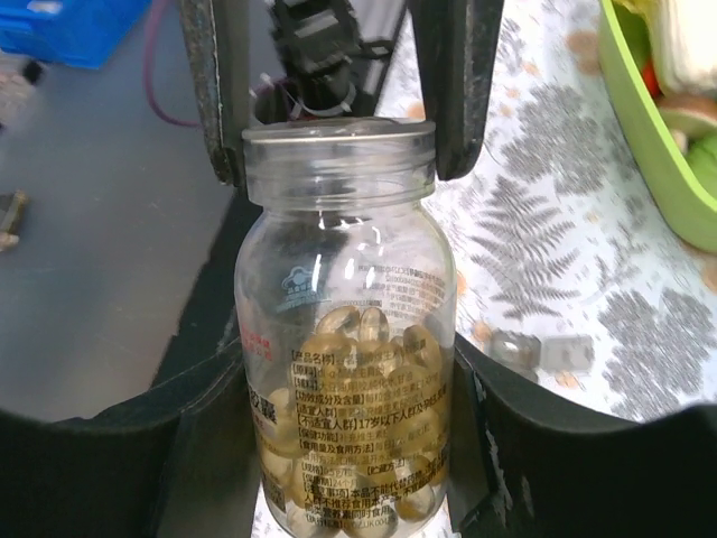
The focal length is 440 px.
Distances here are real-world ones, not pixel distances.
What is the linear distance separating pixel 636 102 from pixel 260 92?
0.406 m

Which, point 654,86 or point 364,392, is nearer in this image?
point 364,392

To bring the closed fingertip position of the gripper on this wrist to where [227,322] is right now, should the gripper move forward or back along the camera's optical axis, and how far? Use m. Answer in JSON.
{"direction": "forward", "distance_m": 0.276}

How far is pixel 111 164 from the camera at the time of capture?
1.784 feet

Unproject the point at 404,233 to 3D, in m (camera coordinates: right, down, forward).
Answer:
(0.009, -0.008, 0.085)

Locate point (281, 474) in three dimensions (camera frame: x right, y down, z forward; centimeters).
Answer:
(-1.7, 4.4, 9.6)

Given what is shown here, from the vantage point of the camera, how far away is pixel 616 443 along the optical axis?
43mm

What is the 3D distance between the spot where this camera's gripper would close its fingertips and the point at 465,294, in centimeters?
27.5

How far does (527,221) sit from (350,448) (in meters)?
0.390

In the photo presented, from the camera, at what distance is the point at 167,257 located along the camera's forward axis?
470 millimetres

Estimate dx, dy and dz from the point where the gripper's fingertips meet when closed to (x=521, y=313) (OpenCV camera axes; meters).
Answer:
(0.146, 0.016, 0.242)

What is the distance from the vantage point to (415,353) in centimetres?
8.8

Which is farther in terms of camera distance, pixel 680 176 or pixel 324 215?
pixel 680 176

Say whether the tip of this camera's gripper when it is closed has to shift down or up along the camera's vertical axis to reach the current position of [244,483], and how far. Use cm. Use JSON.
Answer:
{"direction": "down", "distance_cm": 3.2}

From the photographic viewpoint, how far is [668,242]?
401 mm

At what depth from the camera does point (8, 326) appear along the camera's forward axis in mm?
460

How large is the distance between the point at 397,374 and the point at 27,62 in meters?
0.794

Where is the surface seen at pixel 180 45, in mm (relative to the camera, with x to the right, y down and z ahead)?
(-258, -331, 632)

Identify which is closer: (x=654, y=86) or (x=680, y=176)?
(x=680, y=176)

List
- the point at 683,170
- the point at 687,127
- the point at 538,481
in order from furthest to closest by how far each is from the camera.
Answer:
the point at 687,127 > the point at 683,170 > the point at 538,481

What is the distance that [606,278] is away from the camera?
39.5 cm

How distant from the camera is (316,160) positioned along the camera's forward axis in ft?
0.241

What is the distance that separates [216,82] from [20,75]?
0.763m

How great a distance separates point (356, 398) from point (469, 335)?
321 mm

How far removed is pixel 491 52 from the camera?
76mm

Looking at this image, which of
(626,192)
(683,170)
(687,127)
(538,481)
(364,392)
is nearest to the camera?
(538,481)

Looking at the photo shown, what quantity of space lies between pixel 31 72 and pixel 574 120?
0.738 metres
